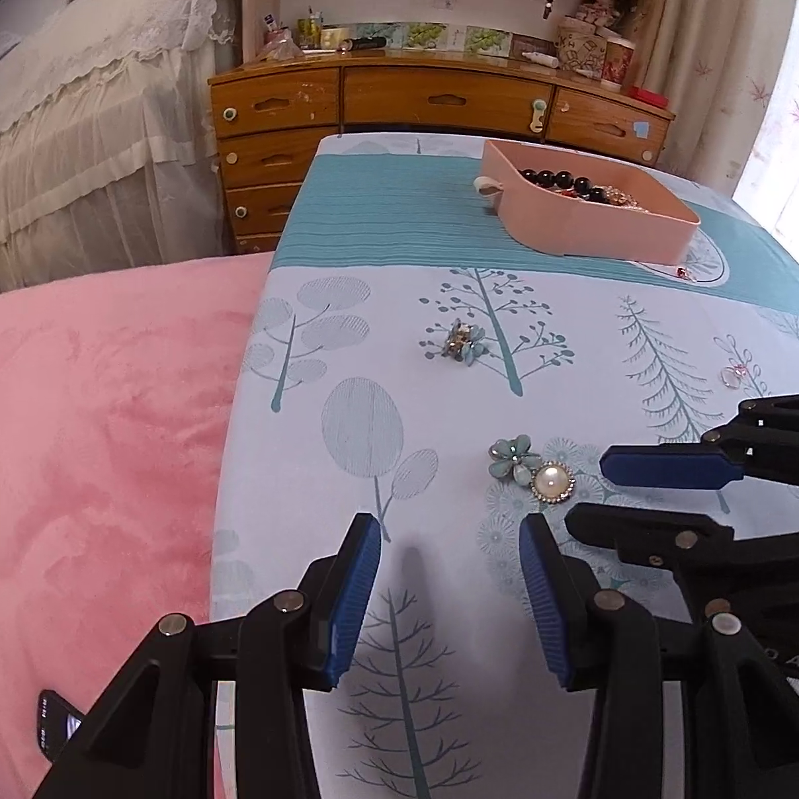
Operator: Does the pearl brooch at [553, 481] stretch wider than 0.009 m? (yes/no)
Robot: yes
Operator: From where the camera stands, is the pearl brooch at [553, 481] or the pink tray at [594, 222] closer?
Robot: the pearl brooch
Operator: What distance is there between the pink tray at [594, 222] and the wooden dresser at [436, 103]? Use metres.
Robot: 0.894 m
